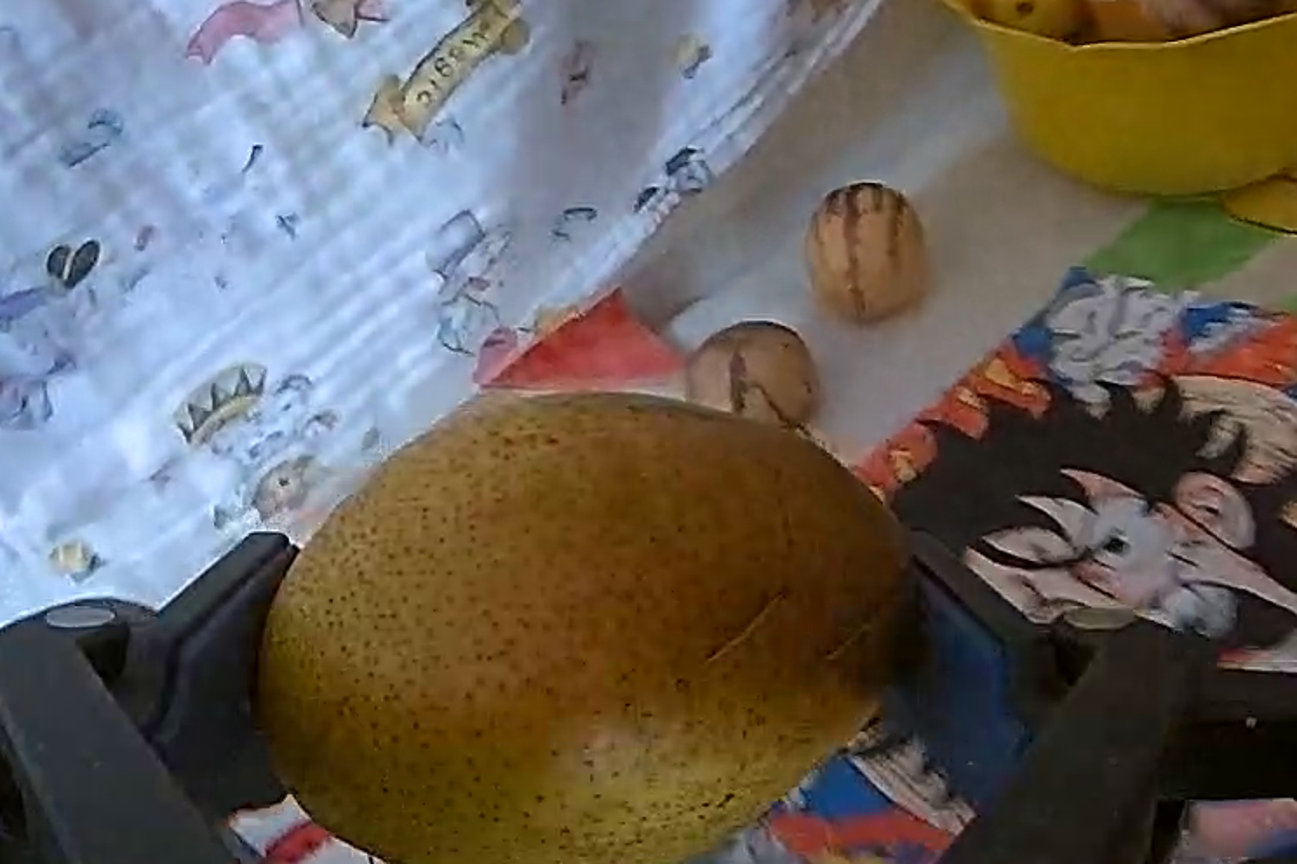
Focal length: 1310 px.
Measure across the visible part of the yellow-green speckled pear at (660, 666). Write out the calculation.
Physical size ≈ 5.4 cm
Endpoints: (284, 576), (874, 717)
Apparent size = √((874 - 284)² + (717 - 576)²) = 607 px
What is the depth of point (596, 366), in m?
0.551
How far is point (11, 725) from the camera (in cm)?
7.2
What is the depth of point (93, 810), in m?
0.064
